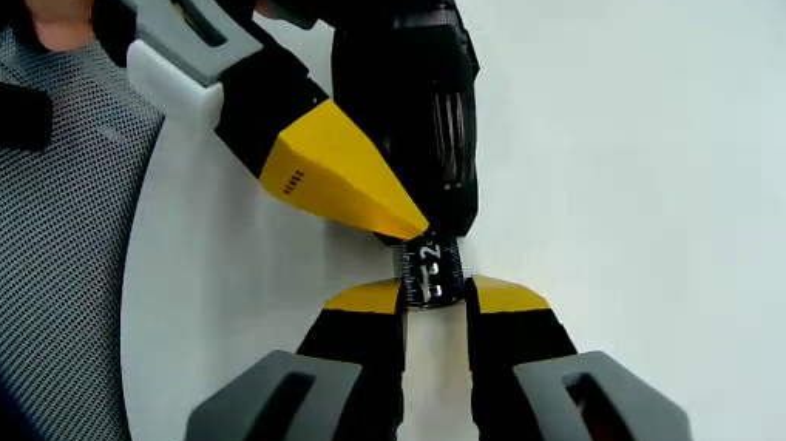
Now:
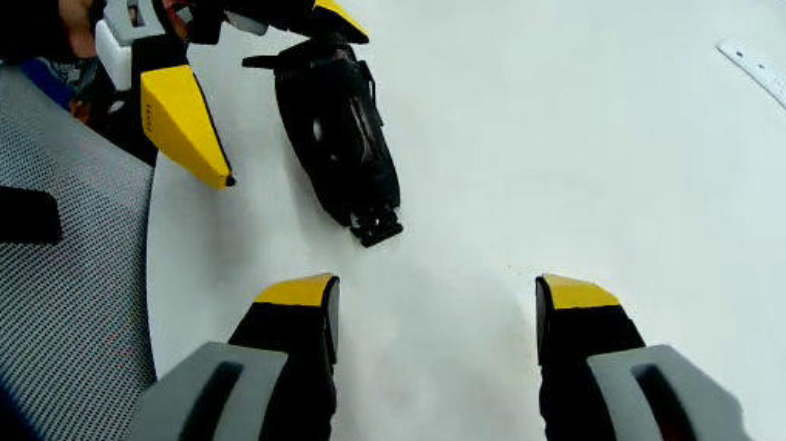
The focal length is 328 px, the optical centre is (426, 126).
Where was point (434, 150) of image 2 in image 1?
[516, 175]
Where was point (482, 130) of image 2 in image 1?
[580, 165]
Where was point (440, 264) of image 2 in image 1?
hidden
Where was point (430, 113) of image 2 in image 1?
[521, 120]
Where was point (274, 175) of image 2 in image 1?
hidden
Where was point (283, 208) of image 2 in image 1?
hidden
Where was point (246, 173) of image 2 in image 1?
hidden
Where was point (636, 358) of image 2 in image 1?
on the gripper
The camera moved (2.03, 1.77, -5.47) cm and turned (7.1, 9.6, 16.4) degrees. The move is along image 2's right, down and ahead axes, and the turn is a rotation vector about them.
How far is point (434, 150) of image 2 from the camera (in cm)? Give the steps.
Same point in image 1: (516, 175)
Lens distortion: small
With the camera's turn undone = (516, 175) rotated by (-7.1, -9.6, -16.4) degrees = (477, 195)
Shift in y = 195 - 150 = 45 px
Pixels from centre = 195 - 126 = 69 px
Depth = (focal length * move down - pixels from centre * move ahead) / shift = (328 * 1.77 - 69 * (-5.47)) / 45 = (580.56 - (-377.43)) / 45 = 957.99 / 45 = 21.3 cm
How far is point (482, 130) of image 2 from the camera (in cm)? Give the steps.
Same point in image 1: (580, 165)
Lens distortion: too large to triangulate
Depth ~ 21.9 cm
